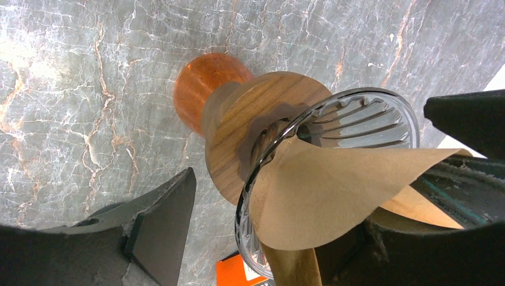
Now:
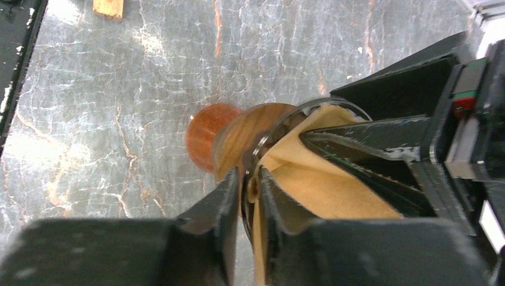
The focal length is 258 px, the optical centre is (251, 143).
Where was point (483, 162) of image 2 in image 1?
out of view
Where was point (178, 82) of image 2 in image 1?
[183, 19]
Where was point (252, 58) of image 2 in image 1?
[275, 13]
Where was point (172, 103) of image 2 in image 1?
[169, 44]
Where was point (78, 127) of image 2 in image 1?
[44, 43]
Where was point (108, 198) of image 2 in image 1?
[72, 137]
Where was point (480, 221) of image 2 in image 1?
out of view
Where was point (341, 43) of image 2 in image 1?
[375, 24]
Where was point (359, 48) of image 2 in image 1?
[391, 35]
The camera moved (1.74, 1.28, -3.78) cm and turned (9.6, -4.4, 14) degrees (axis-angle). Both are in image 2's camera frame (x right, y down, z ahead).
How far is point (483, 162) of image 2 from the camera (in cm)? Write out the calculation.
In image 1: out of view, so can't triangulate
Depth ≈ 8.7 cm
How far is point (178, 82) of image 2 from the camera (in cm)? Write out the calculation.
In image 1: (183, 19)
Lens distortion: small
Without the rotation = (183, 19) rotated by (-9.6, 4.4, -14) degrees = (186, 86)
Shift in x = 186 - 178 = 8 px, too small to triangulate
Depth ≈ 29.9 cm
